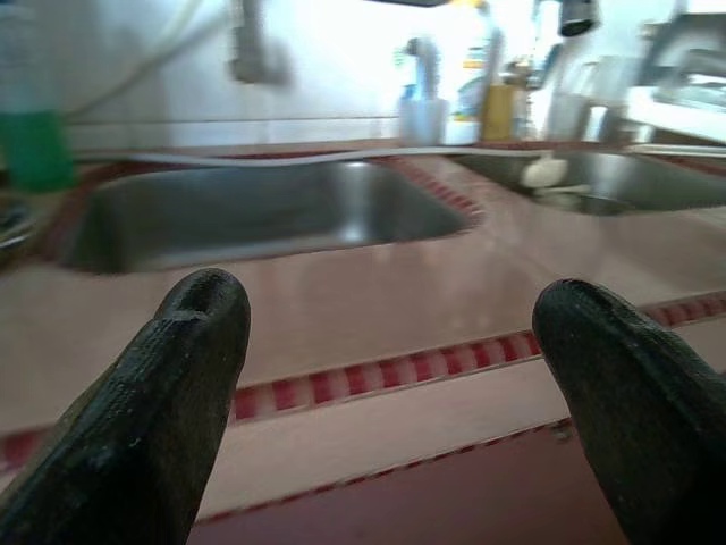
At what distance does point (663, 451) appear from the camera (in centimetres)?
6.4

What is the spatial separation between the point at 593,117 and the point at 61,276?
0.862m

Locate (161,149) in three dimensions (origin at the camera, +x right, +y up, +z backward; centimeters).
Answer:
(-29.3, 17.7, -65.2)

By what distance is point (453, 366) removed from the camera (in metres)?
0.255

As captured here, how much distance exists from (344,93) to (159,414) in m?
0.722

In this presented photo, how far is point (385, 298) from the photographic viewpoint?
308 millimetres

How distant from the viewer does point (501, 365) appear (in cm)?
26.3

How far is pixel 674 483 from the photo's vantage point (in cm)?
6.2

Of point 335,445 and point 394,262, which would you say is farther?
point 394,262

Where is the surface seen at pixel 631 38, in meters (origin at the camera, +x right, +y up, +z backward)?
(0.498, 0.436, -0.834)

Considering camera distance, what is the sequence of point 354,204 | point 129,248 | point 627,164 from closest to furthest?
point 129,248 → point 354,204 → point 627,164

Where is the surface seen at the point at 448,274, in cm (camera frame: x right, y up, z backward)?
(6.4, -0.2, -34.3)

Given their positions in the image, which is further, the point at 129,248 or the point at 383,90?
the point at 383,90

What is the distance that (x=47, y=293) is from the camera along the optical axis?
0.300 m

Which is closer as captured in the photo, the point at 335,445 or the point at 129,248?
the point at 335,445

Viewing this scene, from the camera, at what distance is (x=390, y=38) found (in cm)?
70.2

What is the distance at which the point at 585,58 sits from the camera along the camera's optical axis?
820 millimetres

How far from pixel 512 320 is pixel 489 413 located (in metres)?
0.060

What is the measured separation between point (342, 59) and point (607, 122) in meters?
0.502

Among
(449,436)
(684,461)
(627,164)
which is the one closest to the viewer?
(684,461)

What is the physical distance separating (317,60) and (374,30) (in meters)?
0.102

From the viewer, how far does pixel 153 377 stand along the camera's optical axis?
6.3 cm

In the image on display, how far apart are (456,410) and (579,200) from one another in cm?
68.2
